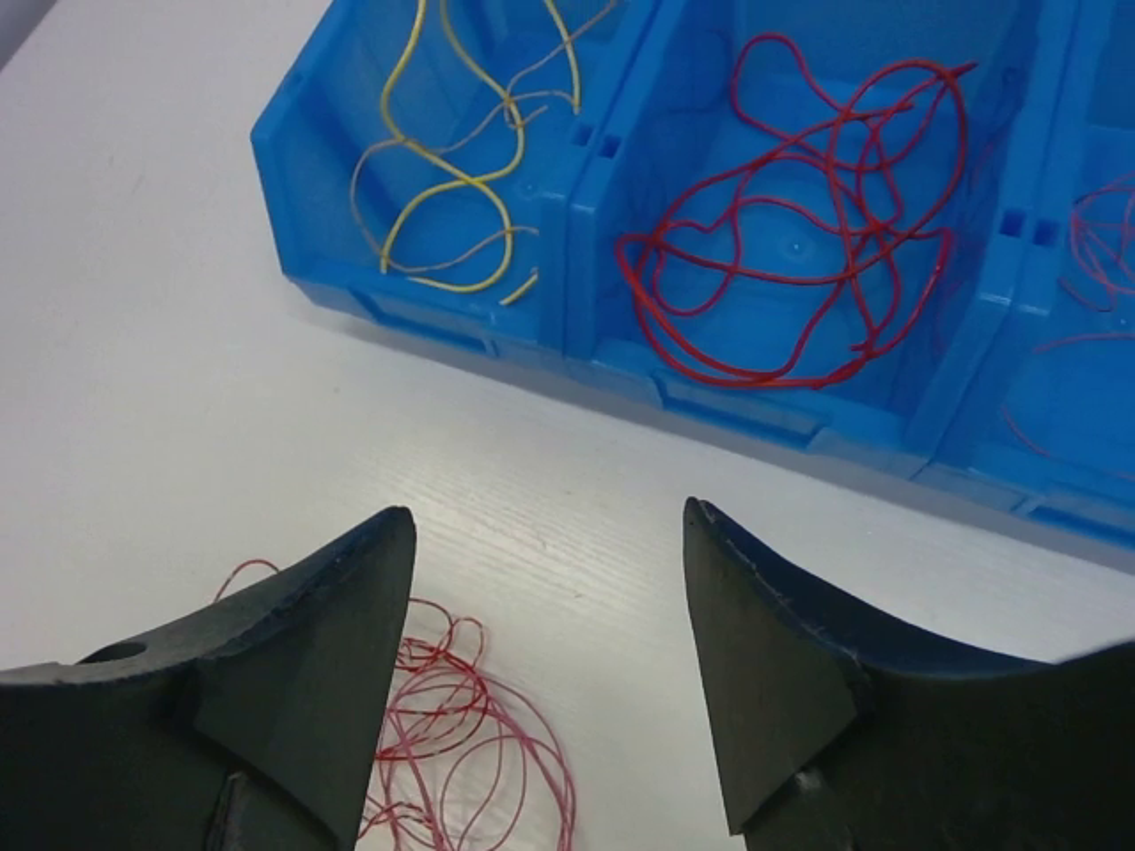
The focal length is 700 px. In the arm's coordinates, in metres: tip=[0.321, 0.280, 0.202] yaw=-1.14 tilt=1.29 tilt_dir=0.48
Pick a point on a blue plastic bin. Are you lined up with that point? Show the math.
Blue plastic bin: pixel (321, 119)
Going straight down, the gripper lands at: (629, 633)
Gap right in the picture ≈ -0.122 m
Gap up in the picture ≈ 0.219 m
Picture right, in the arm's axes = (cos(yaw), sin(yaw)) = (cos(-1.14), sin(-1.14)) = (0.418, -0.909)
Picture up, in the arm's axes = (-sin(yaw), cos(yaw)) = (0.909, 0.418)
Move = gap right * picture right + gap up * picture up = -0.122 * (0.418, -0.909) + 0.219 * (0.909, 0.418) = (0.148, 0.202) m
Target = tip + move = (0.321, 0.280) + (0.148, 0.202) = (0.469, 0.482) m
Length of the move = sqrt(0.148^2 + 0.202^2) = 0.250 m
Lined up (within 0.02 m)? 0.250 >= 0.02, so no
